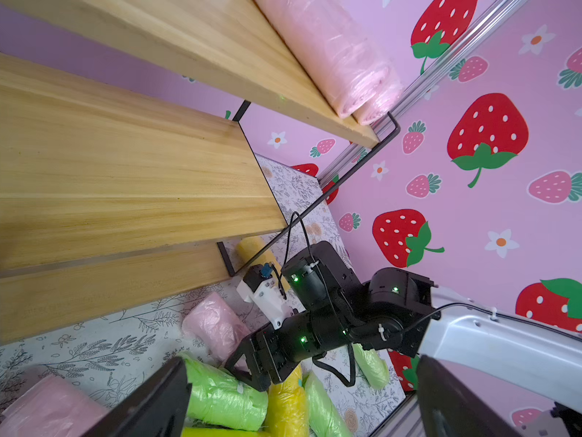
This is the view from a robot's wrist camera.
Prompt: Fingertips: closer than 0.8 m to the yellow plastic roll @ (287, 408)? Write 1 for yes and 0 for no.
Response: 1

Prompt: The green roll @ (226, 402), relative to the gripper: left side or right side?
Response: left

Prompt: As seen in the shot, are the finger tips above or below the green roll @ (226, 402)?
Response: above

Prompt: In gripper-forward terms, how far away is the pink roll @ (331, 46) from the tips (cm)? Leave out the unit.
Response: 16.6

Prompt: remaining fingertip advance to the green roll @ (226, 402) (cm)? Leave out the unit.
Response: 11.9

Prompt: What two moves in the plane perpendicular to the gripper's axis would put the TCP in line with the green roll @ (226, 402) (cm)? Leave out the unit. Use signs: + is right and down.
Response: [-10.1, 23.6]

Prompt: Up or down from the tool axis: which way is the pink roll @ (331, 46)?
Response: up

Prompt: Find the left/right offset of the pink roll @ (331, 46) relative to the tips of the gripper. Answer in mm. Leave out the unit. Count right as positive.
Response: 19

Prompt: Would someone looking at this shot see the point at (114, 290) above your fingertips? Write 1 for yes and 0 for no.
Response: 1

